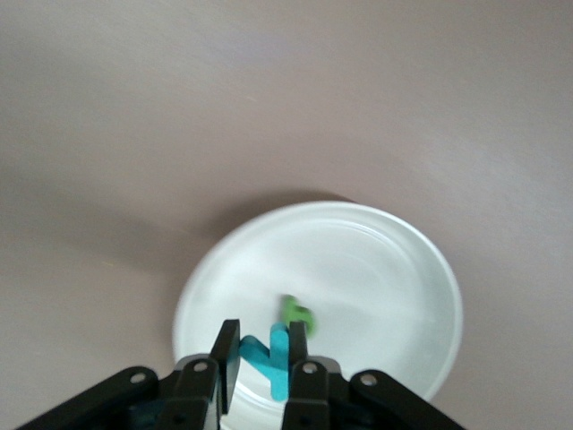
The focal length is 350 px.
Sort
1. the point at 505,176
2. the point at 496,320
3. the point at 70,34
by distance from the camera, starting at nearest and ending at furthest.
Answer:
the point at 70,34
the point at 505,176
the point at 496,320

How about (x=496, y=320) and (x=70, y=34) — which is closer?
(x=70, y=34)

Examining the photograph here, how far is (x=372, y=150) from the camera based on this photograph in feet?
0.78

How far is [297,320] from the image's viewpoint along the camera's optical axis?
0.26m

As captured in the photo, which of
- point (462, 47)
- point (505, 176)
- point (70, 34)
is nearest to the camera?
point (70, 34)

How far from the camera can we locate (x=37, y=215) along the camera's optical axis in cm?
22.7

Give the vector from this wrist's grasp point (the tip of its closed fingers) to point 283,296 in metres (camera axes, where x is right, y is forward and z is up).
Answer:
(0.007, 0.090, 0.001)

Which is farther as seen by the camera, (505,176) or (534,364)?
(534,364)

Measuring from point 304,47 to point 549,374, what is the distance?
34.0cm

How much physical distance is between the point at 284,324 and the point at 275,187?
104 mm

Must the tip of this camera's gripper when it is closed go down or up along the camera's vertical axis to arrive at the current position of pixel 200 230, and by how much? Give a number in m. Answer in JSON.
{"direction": "up", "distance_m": 0.050}

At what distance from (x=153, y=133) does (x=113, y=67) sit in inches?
1.76

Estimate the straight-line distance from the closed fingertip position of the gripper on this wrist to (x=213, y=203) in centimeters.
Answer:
10.7

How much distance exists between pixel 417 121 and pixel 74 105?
222mm

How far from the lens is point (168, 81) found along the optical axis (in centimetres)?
21.5

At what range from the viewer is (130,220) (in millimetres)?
234

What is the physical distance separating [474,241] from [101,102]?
0.28 meters

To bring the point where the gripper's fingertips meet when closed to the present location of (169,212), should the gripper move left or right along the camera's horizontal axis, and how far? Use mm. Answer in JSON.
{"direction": "left", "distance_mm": 70}

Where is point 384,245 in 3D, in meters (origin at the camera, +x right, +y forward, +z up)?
(0.069, 0.250, -0.021)

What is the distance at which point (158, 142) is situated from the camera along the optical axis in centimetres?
22.3

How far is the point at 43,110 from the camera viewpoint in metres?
0.21

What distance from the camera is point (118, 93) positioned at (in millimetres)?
214

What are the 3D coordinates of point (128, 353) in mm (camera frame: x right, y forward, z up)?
(-120, 258, -103)

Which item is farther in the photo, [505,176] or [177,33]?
[505,176]

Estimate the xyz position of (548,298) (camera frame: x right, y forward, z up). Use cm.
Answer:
(21.4, 28.3, -6.8)

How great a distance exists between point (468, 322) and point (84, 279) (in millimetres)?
295

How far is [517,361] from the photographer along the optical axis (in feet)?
0.97
